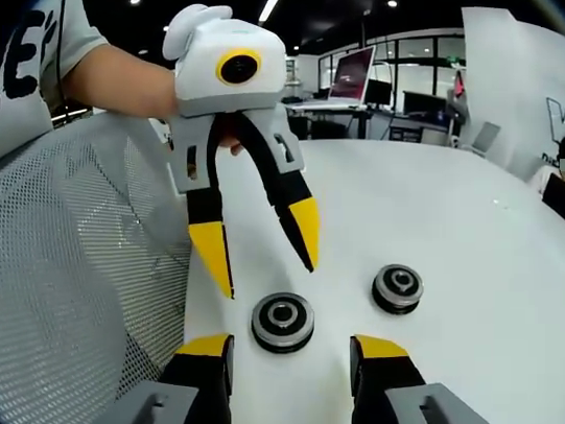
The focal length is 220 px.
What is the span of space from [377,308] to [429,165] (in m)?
0.46

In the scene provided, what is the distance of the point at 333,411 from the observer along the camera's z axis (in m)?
0.09

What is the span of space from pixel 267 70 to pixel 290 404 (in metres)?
0.20

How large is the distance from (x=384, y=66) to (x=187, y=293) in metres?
3.86

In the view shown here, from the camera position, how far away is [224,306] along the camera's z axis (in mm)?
161

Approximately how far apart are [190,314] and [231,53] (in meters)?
0.18

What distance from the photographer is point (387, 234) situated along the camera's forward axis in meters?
0.23

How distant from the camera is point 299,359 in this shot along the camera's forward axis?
12.1 cm

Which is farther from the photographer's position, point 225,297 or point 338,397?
point 225,297

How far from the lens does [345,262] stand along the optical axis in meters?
0.20

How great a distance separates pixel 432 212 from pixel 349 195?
129 millimetres

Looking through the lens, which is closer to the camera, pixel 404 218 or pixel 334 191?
pixel 404 218

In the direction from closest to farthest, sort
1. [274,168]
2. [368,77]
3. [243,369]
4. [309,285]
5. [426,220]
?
[243,369] < [274,168] < [309,285] < [426,220] < [368,77]

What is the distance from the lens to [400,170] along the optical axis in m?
0.41

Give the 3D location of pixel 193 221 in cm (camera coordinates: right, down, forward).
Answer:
(-5.5, 0.6, 12.9)

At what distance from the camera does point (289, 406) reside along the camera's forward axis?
0.306 feet

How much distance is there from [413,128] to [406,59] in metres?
1.88

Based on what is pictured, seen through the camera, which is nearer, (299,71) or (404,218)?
(404,218)

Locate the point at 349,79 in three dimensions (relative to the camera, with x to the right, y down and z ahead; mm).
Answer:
(235, -485, 674)

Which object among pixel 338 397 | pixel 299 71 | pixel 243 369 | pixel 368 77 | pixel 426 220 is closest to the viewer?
pixel 338 397

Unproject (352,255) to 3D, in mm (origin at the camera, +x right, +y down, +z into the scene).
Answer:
(68, 42, 204)

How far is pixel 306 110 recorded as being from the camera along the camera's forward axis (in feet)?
2.07

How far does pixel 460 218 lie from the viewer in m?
0.25
